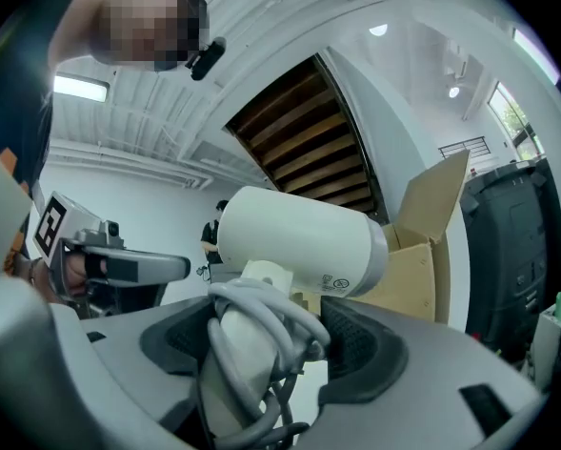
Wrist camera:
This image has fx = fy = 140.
the depth at the dryer at (x=301, y=237)? Measure in meters.
Estimated at 0.09 m.
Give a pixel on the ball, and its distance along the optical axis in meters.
I'd need a view that shows the ball, and this one doesn't.
